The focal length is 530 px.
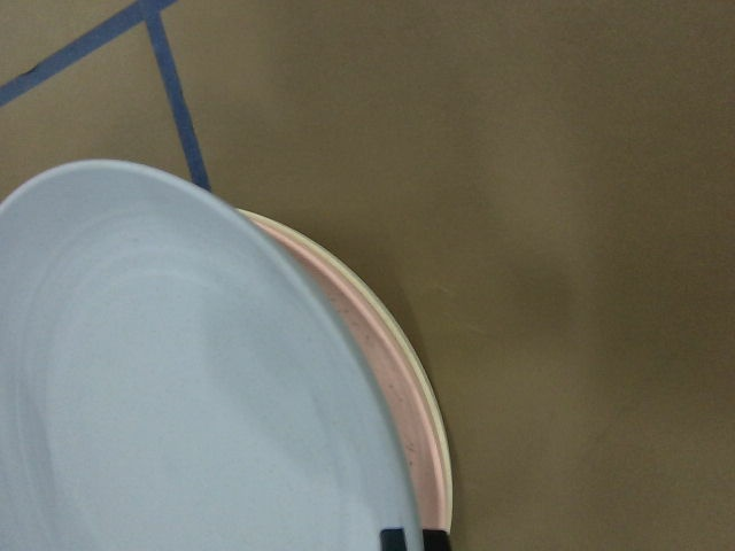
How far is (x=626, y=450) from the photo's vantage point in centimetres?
20.4

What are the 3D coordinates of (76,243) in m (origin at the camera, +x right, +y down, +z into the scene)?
(-0.107, -0.011, 0.194)

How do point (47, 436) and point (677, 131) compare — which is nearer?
point (677, 131)

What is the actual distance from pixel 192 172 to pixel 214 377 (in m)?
0.119

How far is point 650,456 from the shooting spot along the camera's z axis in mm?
201

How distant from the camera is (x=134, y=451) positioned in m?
0.204

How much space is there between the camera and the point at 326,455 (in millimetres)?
181

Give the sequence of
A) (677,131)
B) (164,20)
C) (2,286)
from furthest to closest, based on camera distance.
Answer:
(164,20), (2,286), (677,131)

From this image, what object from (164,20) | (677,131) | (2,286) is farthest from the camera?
(164,20)

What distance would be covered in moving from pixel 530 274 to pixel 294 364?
3.80 inches

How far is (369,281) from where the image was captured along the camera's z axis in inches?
9.23

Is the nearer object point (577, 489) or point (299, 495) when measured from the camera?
point (299, 495)

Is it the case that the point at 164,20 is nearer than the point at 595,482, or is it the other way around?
the point at 595,482

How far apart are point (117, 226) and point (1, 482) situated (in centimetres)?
13.3

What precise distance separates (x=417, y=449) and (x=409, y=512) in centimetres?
5.2

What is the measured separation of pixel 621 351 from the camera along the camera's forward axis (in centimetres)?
19.8

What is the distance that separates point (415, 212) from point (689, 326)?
0.358 feet

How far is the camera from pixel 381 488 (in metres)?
0.166

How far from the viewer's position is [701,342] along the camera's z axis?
187mm

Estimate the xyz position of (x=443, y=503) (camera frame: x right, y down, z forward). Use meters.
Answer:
(0.028, 0.086, 0.199)

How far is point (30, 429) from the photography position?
0.223 m

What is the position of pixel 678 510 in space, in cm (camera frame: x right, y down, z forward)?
(11.7, 9.0, 20.1)

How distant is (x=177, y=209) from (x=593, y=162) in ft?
0.479
